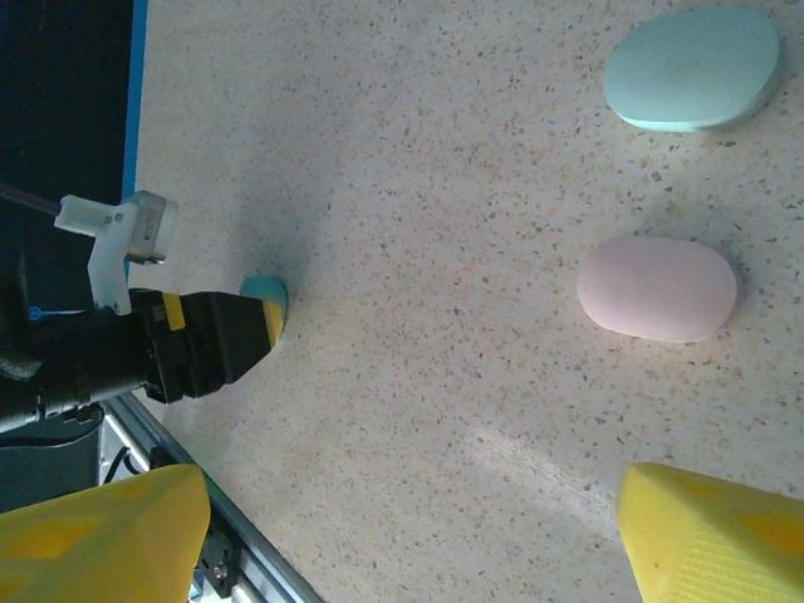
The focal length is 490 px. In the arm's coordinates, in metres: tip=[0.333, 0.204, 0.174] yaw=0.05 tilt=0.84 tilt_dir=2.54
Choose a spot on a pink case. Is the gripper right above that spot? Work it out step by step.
Pink case: at (657, 289)
Spot straight below the gripper: (656, 384)
Offset right in the image ~ 0.008 m
Offset up in the image ~ 0.041 m
Image right, in the arm's axes = (cos(yaw), sin(yaw)) = (cos(0.05), sin(0.05)) = (0.999, 0.050)
Image up, in the arm's axes = (-sin(yaw), cos(yaw)) = (-0.050, 0.999)
Move = offset right * image right + offset up * image up = 0.008 * (0.999, 0.050) + 0.041 * (-0.050, 0.999) = (0.006, 0.041) m
New position = tip + move = (0.333, 0.204) + (0.006, 0.041) = (0.339, 0.245) m
Distance to move = sqrt(0.006**2 + 0.041**2) = 0.041 m
Lined up (within 0.02 m)? 0.041 >= 0.02, so no
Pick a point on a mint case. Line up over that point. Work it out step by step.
Mint case: at (694, 69)
Spot straight below the gripper: (656, 384)
Offset right in the image ~ 0.022 m
Offset up in the image ~ 0.121 m
Image right, in the arm's axes = (cos(yaw), sin(yaw)) = (cos(0.05), sin(0.05)) = (0.999, 0.050)
Image up, in the arm's axes = (-sin(yaw), cos(yaw)) = (-0.050, 0.999)
Move = offset right * image right + offset up * image up = 0.022 * (0.999, 0.050) + 0.121 * (-0.050, 0.999) = (0.016, 0.122) m
New position = tip + move = (0.333, 0.204) + (0.016, 0.122) = (0.349, 0.326) m
Distance to move = sqrt(0.016**2 + 0.122**2) = 0.123 m
Lined up before moving (within 0.02 m)? 0.123 >= 0.02, so no
